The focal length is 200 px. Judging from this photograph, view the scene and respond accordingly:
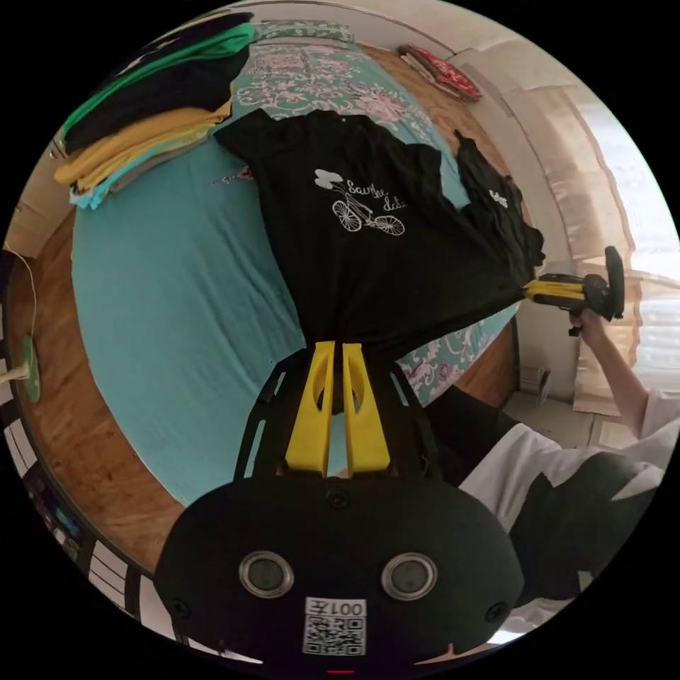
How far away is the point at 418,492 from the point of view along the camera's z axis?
0.152 feet

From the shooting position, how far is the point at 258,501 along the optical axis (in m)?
0.043

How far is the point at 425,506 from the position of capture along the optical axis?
4.3 centimetres

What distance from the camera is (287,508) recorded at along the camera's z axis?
43 millimetres

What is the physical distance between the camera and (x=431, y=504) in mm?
43

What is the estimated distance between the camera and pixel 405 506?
1.70 inches
